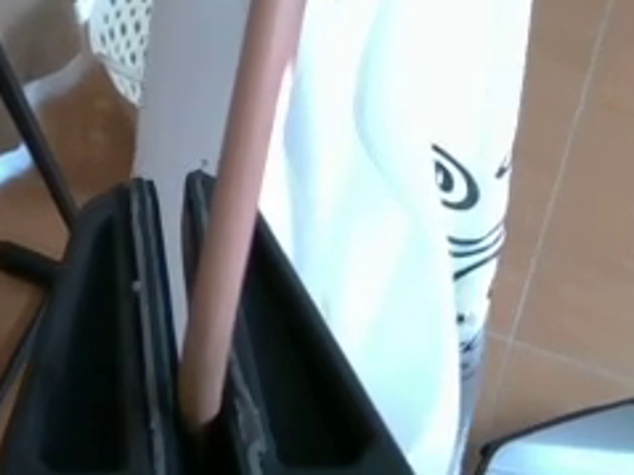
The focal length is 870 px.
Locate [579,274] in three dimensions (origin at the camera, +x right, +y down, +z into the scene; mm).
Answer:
(347, 51, 1293)

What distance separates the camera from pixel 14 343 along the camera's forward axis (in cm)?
122.4

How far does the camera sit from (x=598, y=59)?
1448 millimetres

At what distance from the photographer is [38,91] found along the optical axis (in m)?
1.37

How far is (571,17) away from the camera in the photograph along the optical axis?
148.5cm

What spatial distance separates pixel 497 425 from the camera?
47.03 inches

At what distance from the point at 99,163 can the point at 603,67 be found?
0.79 meters

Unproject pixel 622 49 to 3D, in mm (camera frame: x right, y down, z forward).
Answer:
(449, -287, 1456)

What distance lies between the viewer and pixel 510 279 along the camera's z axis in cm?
128.1

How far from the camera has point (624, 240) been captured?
1315 mm

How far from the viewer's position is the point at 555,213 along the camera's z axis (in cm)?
133.5

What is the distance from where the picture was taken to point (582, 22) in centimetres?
148.1

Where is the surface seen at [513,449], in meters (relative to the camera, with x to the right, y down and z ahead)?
(0.188, 0.210, 0.919)
